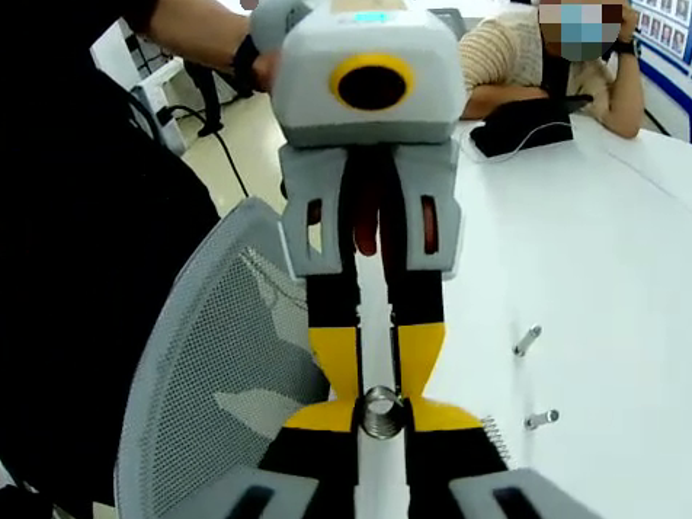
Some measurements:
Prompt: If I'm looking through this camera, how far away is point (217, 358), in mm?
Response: 267 millimetres.

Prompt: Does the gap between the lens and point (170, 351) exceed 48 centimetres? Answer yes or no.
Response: no

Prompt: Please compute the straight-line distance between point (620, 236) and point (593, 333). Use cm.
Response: They're about 18.2 centimetres apart.

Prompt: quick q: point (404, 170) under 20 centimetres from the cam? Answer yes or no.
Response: yes

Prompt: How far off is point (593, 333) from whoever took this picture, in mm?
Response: Approximately 263 millimetres.

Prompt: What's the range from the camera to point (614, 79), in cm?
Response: About 41.0 centimetres.

